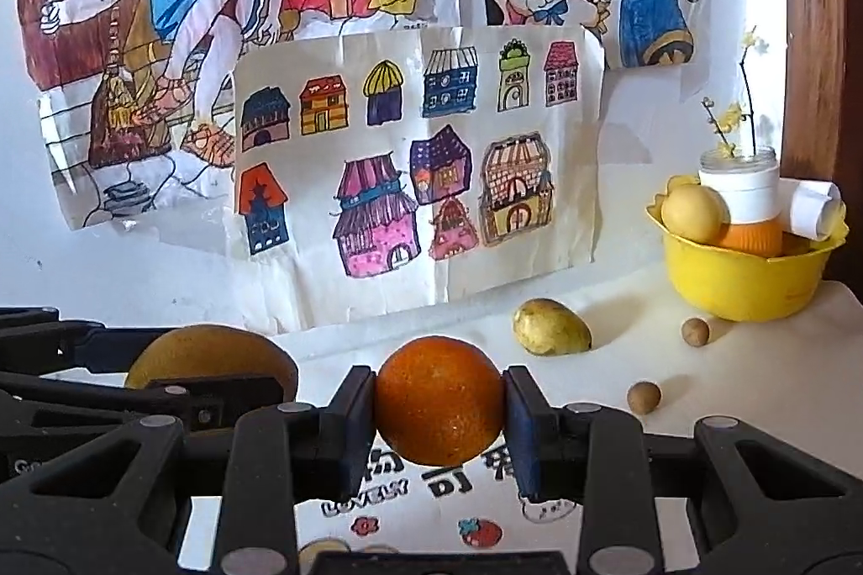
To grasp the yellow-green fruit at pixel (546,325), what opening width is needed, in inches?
The yellow-green fruit at pixel (546,325): about 3 in.
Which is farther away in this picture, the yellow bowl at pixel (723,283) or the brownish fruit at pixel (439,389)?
The yellow bowl, by depth.
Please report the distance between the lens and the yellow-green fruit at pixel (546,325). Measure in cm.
Looks like 55 cm.
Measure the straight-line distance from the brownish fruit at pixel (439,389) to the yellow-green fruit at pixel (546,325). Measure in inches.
My estimate is 17 in.
